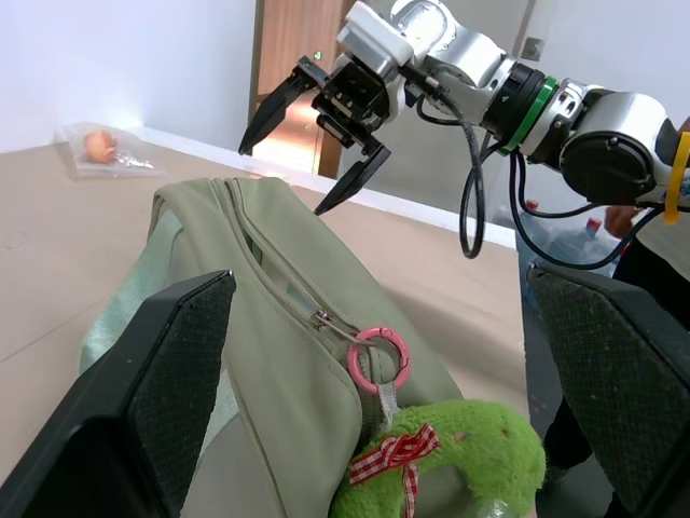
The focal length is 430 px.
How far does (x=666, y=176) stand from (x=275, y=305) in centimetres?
27.6

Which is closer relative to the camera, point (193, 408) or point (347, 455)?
point (193, 408)

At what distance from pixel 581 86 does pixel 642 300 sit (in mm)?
310

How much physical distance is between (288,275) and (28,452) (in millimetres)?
152

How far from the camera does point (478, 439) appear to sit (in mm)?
149

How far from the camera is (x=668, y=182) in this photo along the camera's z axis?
286mm

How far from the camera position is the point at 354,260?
0.224 meters

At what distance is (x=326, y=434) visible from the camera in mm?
153

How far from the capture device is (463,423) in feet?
0.497

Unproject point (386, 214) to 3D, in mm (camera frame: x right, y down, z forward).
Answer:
(59, -72, 709)

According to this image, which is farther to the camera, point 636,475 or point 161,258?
point 161,258

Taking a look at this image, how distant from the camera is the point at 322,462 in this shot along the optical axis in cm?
14.7

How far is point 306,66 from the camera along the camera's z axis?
32.2 cm

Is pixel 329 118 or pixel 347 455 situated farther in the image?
pixel 329 118

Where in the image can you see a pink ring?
(380, 357)

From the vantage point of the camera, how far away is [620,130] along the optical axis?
0.287 m

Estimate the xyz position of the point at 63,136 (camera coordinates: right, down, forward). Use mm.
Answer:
(-497, -208, 717)
